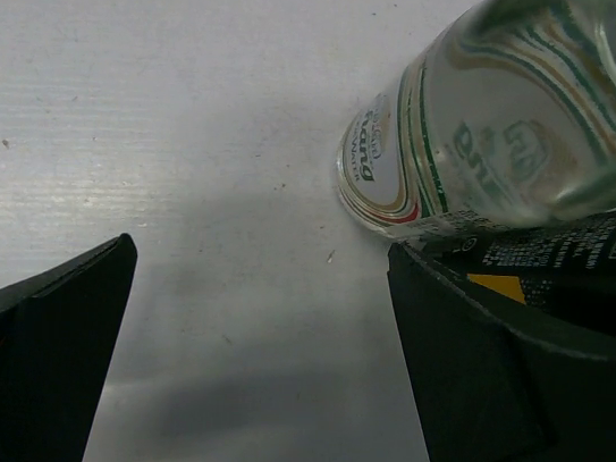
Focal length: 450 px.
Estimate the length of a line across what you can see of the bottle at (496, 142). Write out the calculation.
Physical span ~ 6.0 cm
Edges: (483, 3), (505, 229)
Span in pixels = sqrt((505 - 483)**2 + (229 - 3)**2) = 227 px
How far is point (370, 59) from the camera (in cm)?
22.5
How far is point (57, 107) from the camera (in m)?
0.192
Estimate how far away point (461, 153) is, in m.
0.111
